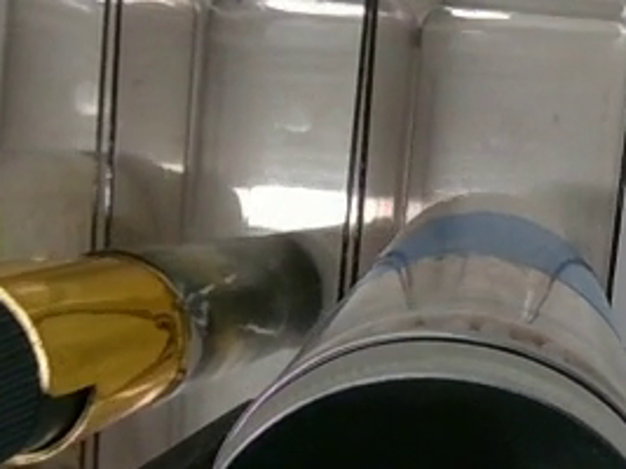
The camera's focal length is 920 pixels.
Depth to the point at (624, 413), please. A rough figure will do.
0.10 meters
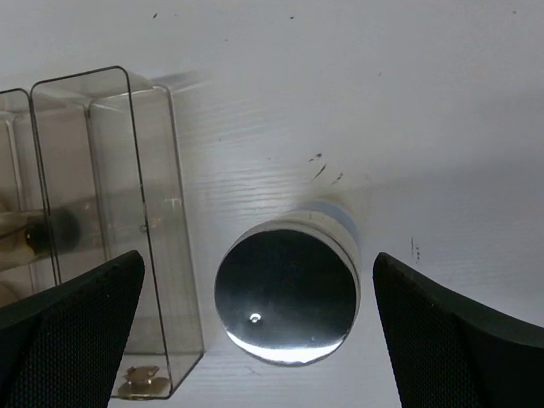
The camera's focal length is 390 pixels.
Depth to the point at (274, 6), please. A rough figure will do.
0.29 meters
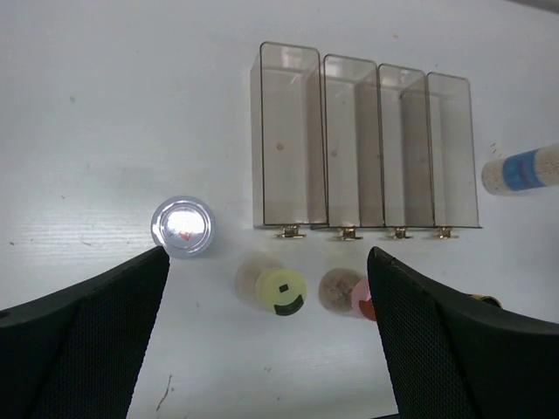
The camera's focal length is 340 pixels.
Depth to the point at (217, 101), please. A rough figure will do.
0.45 meters
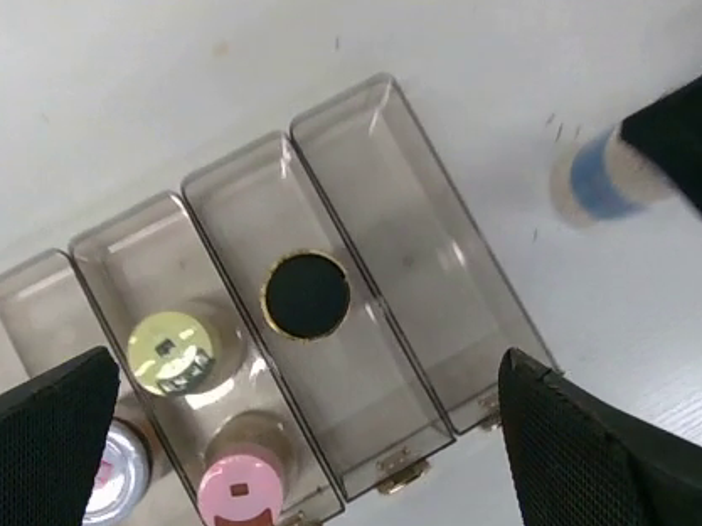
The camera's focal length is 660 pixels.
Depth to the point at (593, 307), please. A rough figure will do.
0.49 meters
